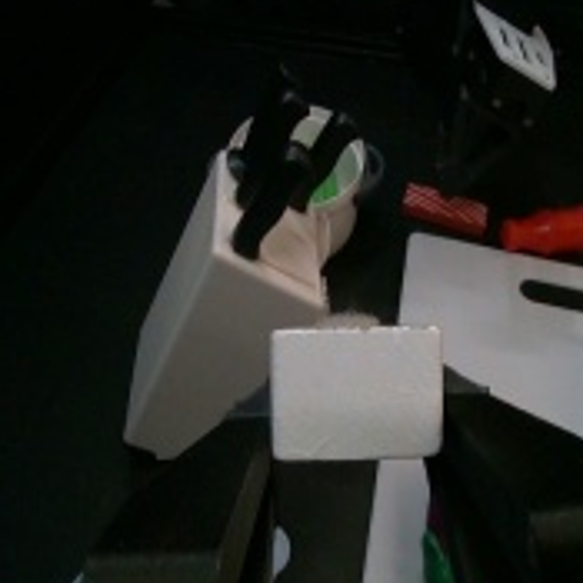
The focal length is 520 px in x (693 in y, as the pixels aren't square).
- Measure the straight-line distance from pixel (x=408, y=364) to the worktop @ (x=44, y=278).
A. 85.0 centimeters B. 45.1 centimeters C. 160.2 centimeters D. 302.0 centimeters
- B
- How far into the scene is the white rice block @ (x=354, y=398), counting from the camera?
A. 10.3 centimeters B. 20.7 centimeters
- A
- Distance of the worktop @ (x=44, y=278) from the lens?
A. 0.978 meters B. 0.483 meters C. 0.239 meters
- B
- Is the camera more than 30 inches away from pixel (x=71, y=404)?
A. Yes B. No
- B
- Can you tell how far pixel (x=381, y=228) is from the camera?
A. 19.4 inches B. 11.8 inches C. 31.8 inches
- A
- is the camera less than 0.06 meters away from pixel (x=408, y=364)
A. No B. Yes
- A
